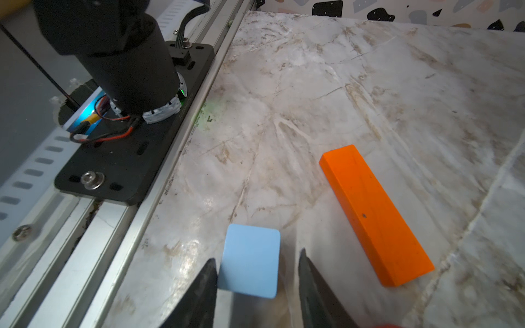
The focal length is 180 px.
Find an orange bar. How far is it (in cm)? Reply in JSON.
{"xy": [375, 216], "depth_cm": 12.2}
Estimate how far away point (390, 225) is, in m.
0.119
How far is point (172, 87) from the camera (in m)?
0.167
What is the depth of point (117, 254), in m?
0.125
